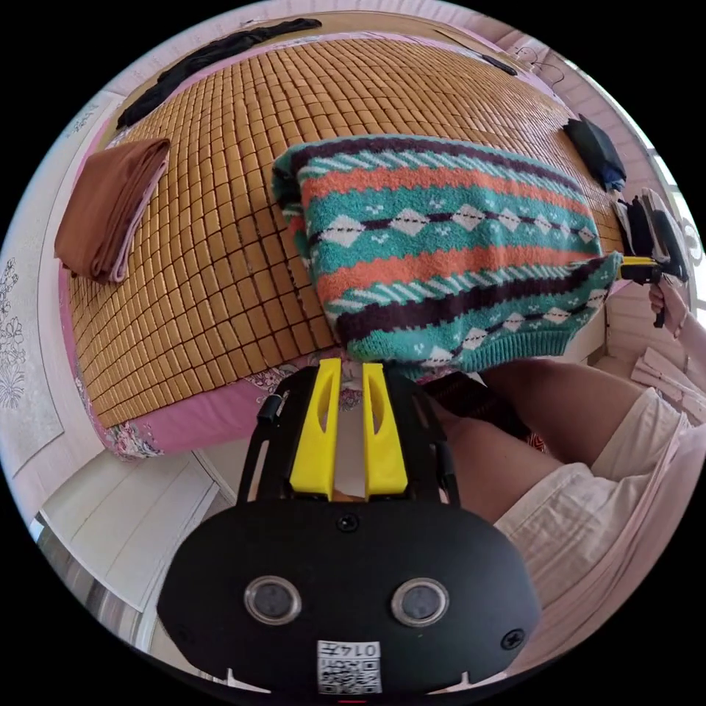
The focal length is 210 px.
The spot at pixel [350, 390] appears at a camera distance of 28.7 cm.
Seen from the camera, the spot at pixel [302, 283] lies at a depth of 24.2 cm.
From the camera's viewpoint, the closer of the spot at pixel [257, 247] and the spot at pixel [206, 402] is the spot at pixel [257, 247].
